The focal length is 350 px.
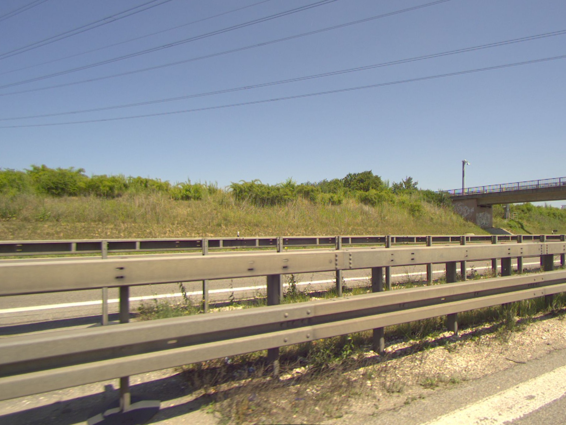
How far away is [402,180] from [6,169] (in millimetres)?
64948

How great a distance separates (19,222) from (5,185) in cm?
438

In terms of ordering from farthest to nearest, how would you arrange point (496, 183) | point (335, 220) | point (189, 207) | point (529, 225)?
1. point (529, 225)
2. point (496, 183)
3. point (335, 220)
4. point (189, 207)

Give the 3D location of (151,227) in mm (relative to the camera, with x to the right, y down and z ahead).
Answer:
(-10081, 1084, 26966)

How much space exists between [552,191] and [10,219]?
184 ft

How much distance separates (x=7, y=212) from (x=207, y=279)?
27.1 metres

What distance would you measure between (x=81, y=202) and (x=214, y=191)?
1208cm

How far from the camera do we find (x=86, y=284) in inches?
93.1

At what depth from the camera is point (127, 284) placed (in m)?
2.49

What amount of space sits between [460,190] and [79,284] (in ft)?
233

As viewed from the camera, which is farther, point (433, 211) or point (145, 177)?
point (433, 211)

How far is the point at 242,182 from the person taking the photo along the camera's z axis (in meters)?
36.1

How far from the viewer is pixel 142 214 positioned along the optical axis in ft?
90.8

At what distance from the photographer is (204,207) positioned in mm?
31854

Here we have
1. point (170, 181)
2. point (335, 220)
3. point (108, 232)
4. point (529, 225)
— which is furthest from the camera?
point (529, 225)

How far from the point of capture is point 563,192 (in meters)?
42.5

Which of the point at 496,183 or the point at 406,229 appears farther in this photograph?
the point at 496,183

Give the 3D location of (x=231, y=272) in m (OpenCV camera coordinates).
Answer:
(-0.42, 0.48, 2.90)

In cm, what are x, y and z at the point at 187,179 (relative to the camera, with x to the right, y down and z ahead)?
(-1017, -344, 3757)

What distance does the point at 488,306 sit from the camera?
5.00m

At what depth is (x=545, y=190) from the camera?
144ft

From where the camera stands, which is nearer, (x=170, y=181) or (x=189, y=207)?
(x=189, y=207)

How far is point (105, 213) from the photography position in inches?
1037
